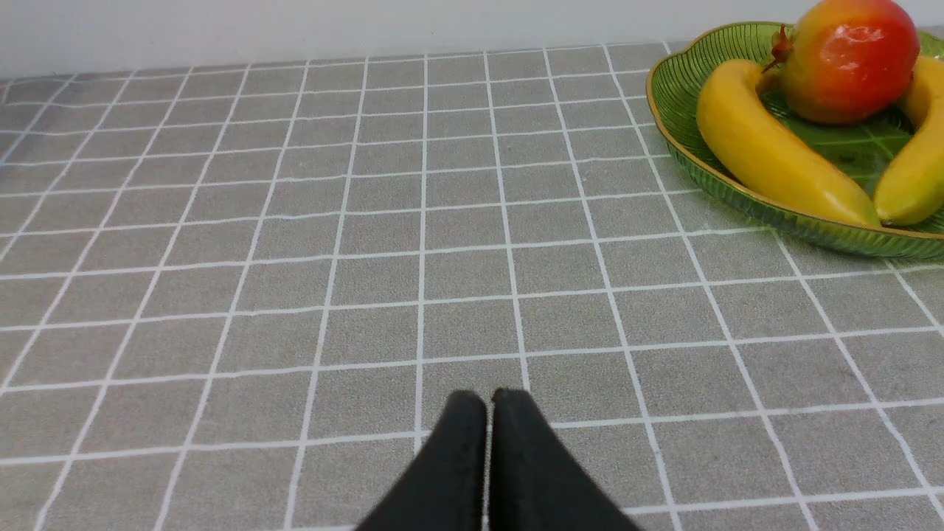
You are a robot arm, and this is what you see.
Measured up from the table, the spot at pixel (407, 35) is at 1.9 cm.
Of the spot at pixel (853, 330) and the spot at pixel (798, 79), the spot at pixel (798, 79) is higher.
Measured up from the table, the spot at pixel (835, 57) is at 5.6 cm.
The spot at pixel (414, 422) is 0.0 cm above the table.
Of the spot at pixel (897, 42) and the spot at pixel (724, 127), the spot at pixel (897, 42) is higher.
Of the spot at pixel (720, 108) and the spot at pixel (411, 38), the spot at pixel (720, 108) is higher.
